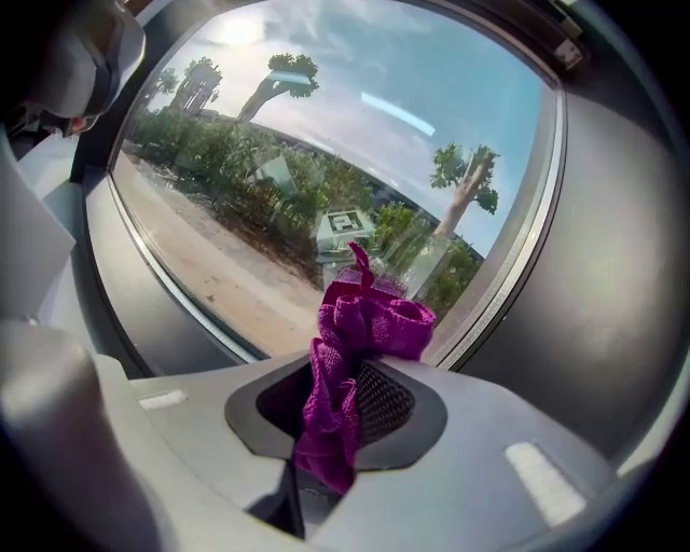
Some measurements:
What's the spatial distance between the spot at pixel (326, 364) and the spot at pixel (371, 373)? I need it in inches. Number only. 1.0
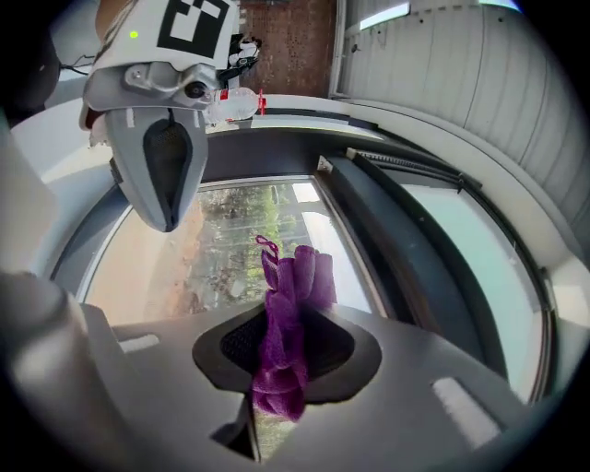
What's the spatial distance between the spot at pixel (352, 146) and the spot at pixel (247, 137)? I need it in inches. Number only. 10.5
